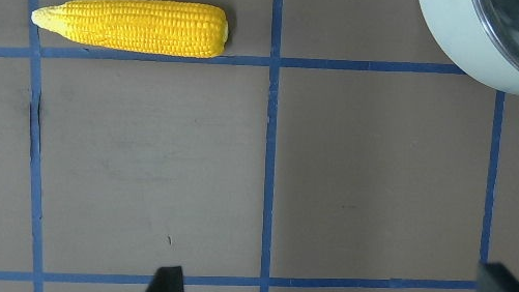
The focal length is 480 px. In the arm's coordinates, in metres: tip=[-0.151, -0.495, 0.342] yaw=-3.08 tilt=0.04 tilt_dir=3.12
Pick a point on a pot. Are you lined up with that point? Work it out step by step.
Pot: pixel (453, 8)
Spot straight below the gripper: (287, 122)
Error right in the picture: about 0.132 m
Error up in the picture: about 0.108 m
Picture right, in the arm's axes = (cos(yaw), sin(yaw)) = (cos(-3.08), sin(-3.08)) = (-0.998, -0.062)
Picture up, in the arm's axes = (-sin(yaw), cos(yaw)) = (0.062, -0.998)
Move = error right * picture right + error up * picture up = 0.132 * (-0.998, -0.062) + 0.108 * (0.062, -0.998) = (-0.125, -0.116) m
New position = tip + move = (-0.151, -0.495) + (-0.125, -0.116) = (-0.276, -0.611) m
Length of the move = sqrt((-0.125)^2 + (-0.116)^2) = 0.171 m
Lined up (within 0.02 m)? 0.171 >= 0.02, so no
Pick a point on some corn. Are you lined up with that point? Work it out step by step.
Corn: pixel (136, 28)
Spot straight below the gripper: (287, 122)
Error right in the picture: about -0.139 m
Error up in the picture: about 0.096 m
Picture right, in the arm's axes = (cos(yaw), sin(yaw)) = (cos(-3.08), sin(-3.08)) = (-0.998, -0.062)
Picture up, in the arm's axes = (-sin(yaw), cos(yaw)) = (0.062, -0.998)
Move = error right * picture right + error up * picture up = -0.139 * (-0.998, -0.062) + 0.096 * (0.062, -0.998) = (0.145, -0.087) m
New position = tip + move = (-0.151, -0.495) + (0.145, -0.087) = (-0.006, -0.582) m
Length of the move = sqrt(0.145^2 + (-0.087)^2) = 0.169 m
Lined up (within 0.02 m)? 0.169 >= 0.02, so no
